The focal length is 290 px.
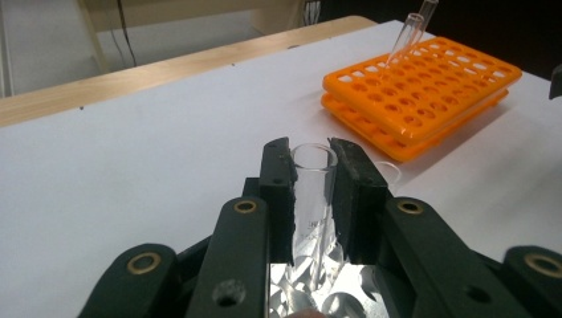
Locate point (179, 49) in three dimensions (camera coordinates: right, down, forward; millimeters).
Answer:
(-664, -720, 1885)

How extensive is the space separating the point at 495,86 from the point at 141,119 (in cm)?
40.3

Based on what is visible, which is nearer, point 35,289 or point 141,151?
point 35,289

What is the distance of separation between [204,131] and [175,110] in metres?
0.053

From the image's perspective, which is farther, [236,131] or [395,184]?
[236,131]

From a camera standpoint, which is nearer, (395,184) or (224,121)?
(395,184)

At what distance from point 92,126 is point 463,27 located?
3.988ft

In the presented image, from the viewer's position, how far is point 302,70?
421 mm

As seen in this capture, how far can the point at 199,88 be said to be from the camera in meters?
0.370

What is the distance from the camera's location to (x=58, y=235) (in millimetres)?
214

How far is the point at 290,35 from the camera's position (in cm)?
56.7

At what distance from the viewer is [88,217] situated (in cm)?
22.7

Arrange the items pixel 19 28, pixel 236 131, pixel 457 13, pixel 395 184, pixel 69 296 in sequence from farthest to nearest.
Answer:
pixel 19 28
pixel 457 13
pixel 236 131
pixel 395 184
pixel 69 296

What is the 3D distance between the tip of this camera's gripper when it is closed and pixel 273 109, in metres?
0.246

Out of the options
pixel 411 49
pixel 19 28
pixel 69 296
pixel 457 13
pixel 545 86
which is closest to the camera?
pixel 69 296

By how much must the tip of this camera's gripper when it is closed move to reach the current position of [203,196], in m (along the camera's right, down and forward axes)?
(-0.077, 0.031, 0.138)

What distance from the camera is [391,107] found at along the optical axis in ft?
0.937

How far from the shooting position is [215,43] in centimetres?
199.1

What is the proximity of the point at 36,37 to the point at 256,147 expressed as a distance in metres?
2.498

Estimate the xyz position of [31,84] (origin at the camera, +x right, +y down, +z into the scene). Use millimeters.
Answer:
(-1373, -413, 1570)

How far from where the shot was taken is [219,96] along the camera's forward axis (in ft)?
1.183

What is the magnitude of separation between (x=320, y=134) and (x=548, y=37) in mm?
984

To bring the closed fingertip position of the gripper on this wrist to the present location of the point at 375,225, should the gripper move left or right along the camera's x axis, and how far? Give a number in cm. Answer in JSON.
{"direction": "right", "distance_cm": 1.7}

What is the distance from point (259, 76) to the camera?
1.319ft

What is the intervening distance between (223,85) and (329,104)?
146 mm

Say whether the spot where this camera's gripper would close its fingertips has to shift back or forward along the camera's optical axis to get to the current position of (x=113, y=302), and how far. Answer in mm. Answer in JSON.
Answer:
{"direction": "back", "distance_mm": 62}

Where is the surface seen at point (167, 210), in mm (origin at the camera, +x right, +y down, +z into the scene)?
(-93, 42, 238)
